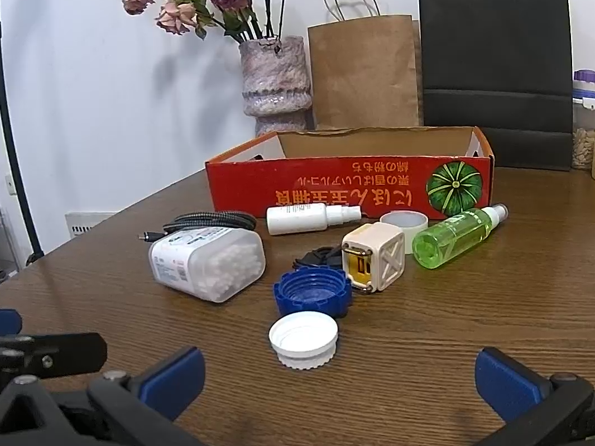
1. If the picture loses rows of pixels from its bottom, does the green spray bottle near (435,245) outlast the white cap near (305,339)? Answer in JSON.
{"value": "yes"}
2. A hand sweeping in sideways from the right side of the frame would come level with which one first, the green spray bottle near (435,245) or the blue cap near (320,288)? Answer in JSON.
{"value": "the green spray bottle"}
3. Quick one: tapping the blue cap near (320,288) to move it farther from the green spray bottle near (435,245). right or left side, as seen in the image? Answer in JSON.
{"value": "right"}
